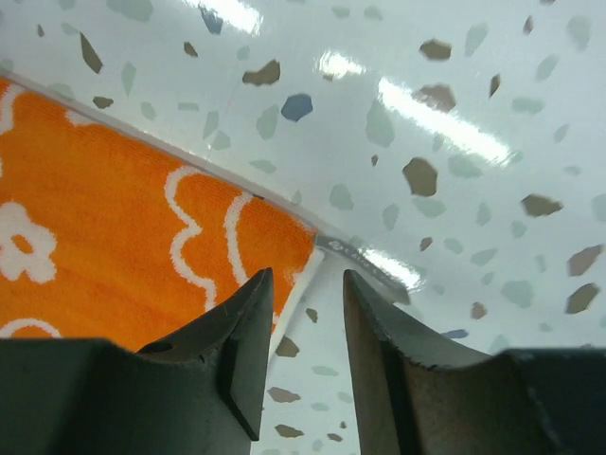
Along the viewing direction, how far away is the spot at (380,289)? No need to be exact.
8 inches
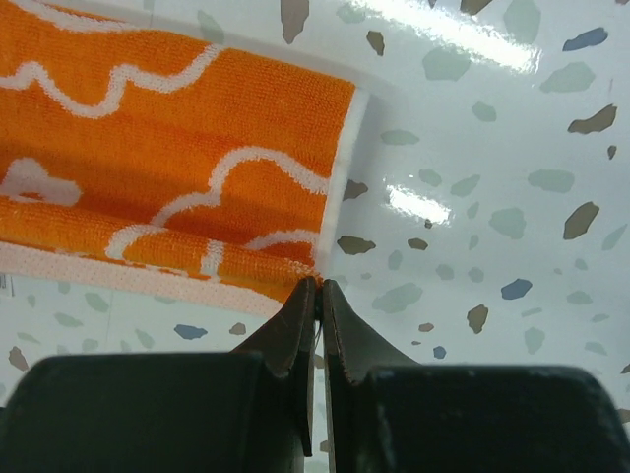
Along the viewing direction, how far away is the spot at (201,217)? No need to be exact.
7 inches
